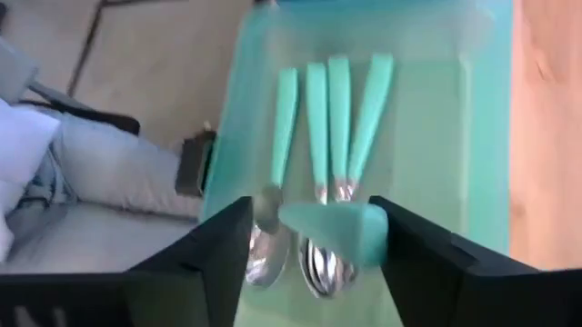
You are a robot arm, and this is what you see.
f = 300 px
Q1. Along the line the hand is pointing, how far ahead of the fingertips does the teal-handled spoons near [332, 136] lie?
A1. 141 mm

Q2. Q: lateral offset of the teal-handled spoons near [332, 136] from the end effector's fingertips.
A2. 24 mm to the right

